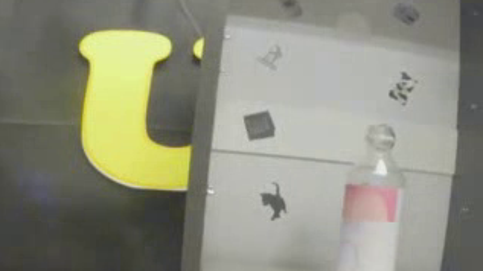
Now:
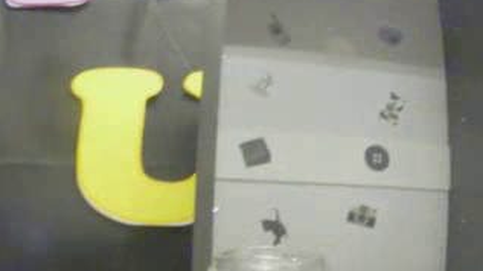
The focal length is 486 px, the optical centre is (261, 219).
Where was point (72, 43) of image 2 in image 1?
[82, 4]
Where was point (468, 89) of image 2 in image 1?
[482, 75]
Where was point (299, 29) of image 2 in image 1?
[312, 3]
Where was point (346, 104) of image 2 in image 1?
[355, 81]
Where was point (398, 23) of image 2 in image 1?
[415, 2]
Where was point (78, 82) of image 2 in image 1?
[86, 44]
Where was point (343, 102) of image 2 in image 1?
[352, 79]
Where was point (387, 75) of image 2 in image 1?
[400, 54]
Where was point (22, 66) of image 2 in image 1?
[30, 26]
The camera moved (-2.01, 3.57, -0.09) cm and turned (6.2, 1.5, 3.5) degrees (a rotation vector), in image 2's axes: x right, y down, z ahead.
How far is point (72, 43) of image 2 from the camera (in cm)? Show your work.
Same point in image 1: (82, 4)
Lens distortion: too large to triangulate
Depth by eye ≈ 83.4 cm
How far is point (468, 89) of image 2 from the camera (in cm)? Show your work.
Same point in image 1: (482, 75)
Lens distortion: too large to triangulate
Depth by eye ≈ 64.5 cm
